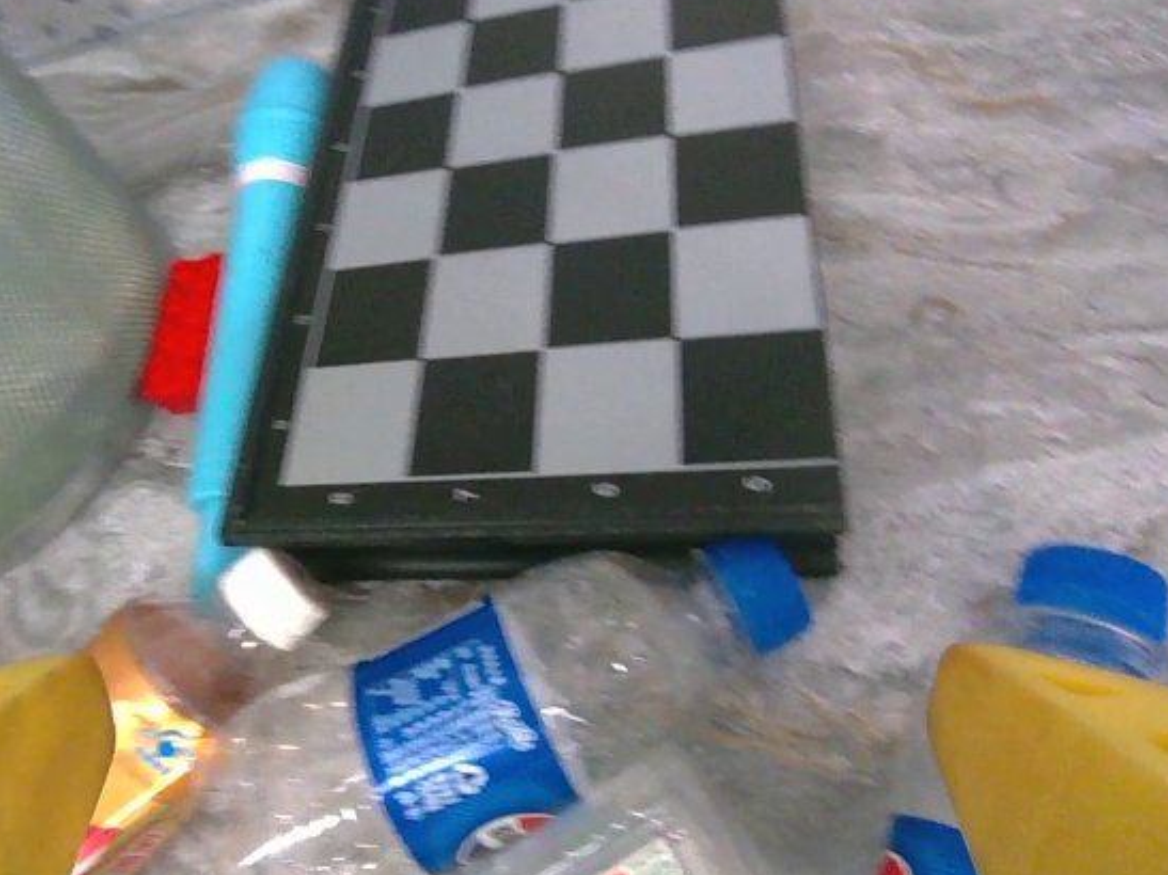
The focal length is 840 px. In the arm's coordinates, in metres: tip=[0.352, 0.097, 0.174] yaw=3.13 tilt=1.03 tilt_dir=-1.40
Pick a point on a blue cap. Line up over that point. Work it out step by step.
Blue cap: at (763, 590)
Where the gripper would land: (662, 784)
Error right in the image ≈ 0.026 m
Error up in the image ≈ 0.044 m
Image right, in the arm's axes = (cos(yaw), sin(yaw)) = (cos(3.13), sin(3.13)) = (-1.000, 0.012)
Image up, in the arm's axes = (-sin(yaw), cos(yaw)) = (-0.012, -1.000)
Move = error right * image right + error up * image up = 0.026 * (-1.000, 0.012) + 0.044 * (-0.012, -1.000) = (-0.027, -0.044) m
Goal = tip + move = (0.352, 0.097) + (-0.027, -0.044) = (0.325, 0.053) m
Length of the move = sqrt((-0.027)^2 + (-0.044)^2) = 0.052 m
Lined up before the move (within 0.02 m)? 0.052 >= 0.02, so no
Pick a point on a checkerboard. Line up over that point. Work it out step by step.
Checkerboard: at (549, 338)
Where the gripper would land: (662, 784)
Error right in the image ≈ -0.022 m
Error up in the image ≈ 0.126 m
Image right, in the arm's axes = (cos(yaw), sin(yaw)) = (cos(3.13), sin(3.13)) = (-1.000, 0.012)
Image up, in the arm's axes = (-sin(yaw), cos(yaw)) = (-0.012, -1.000)
Move = error right * image right + error up * image up = -0.022 * (-1.000, 0.012) + 0.126 * (-0.012, -1.000) = (0.020, -0.126) m
Goal = tip + move = (0.352, 0.097) + (0.020, -0.126) = (0.372, -0.029) m
Length of the move = sqrt(0.020^2 + (-0.126)^2) = 0.128 m
Lined up before the move (within 0.02 m)? 0.128 >= 0.02, so no
